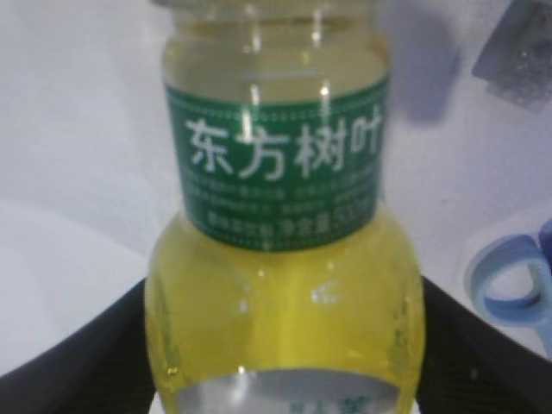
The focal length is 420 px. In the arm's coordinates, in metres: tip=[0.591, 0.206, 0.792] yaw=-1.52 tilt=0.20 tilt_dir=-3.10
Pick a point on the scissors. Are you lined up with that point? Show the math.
Scissors: at (530, 310)
Spot straight below the gripper: (283, 248)
Error right in the picture ≈ 0.089 m
Error up in the picture ≈ -0.027 m
Picture right, in the arm's axes = (cos(yaw), sin(yaw)) = (cos(-1.52), sin(-1.52)) = (0.051, -0.999)
Picture up, in the arm's axes = (-sin(yaw), cos(yaw)) = (0.999, 0.051)
Move = error right · picture right + error up · picture up = 0.089 · (0.051, -0.999) + (-0.027) · (0.999, 0.051) = (-0.022, -0.090) m
Goal = tip + move = (0.591, 0.206) + (-0.022, -0.090) = (0.569, 0.116) m
Distance to move = √((-0.022)² + (-0.090)²) = 0.093 m
Lined up (within 0.02 m)? 0.093 ≥ 0.02, so no
